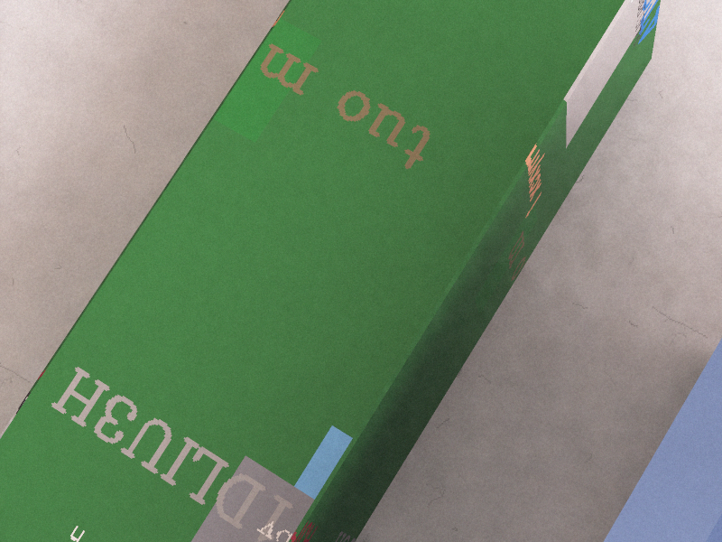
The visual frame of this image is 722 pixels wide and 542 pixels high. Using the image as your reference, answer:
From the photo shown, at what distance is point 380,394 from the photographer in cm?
28.6

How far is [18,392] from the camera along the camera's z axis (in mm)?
370

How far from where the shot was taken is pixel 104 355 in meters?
0.296

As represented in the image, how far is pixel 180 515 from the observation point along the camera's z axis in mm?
285

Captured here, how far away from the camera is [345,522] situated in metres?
0.321

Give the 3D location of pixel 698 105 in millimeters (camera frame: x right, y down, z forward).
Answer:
(88, -43, 365)

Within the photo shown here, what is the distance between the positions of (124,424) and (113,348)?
17 millimetres

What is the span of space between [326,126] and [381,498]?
100mm

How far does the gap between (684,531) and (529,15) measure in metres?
0.127

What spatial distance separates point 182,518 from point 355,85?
0.326ft

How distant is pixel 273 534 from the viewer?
11.09 inches

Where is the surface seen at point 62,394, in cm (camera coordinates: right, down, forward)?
(-6.3, 2.6, 29.5)

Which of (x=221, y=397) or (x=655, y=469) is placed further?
(x=221, y=397)

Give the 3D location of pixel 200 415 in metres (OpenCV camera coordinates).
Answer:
(-0.033, 0.030, 0.290)

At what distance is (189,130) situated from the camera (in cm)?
38.3

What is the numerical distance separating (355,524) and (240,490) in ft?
0.187

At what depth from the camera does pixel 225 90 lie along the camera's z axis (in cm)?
38.4

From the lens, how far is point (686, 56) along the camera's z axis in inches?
14.51

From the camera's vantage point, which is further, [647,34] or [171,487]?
[647,34]

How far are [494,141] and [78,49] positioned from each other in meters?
0.150

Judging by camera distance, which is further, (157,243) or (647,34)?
(647,34)

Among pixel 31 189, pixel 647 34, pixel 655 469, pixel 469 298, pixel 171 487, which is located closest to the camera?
pixel 655 469

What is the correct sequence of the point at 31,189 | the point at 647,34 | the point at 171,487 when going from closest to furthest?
the point at 171,487
the point at 647,34
the point at 31,189
